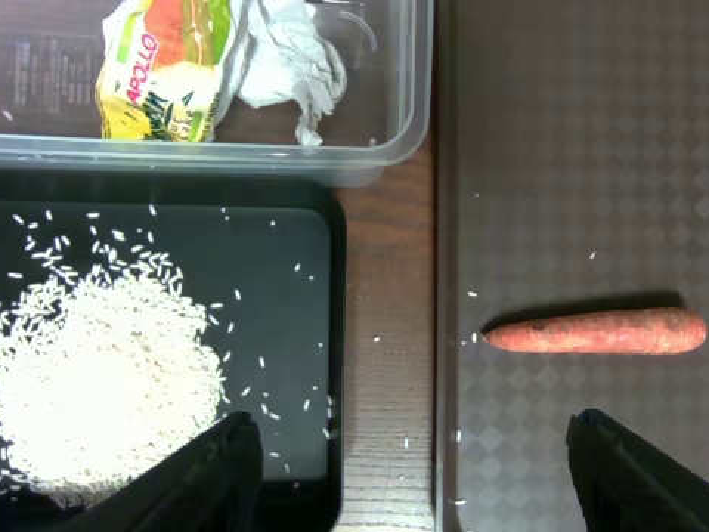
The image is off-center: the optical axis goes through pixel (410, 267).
[request] Estimate the position of the carrot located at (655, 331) with respect to the gripper's fingertips: three numbers x, y, z in centimetres, camera axes x right, y up, z forward.
[reply] 14.0, -0.3, 17.7
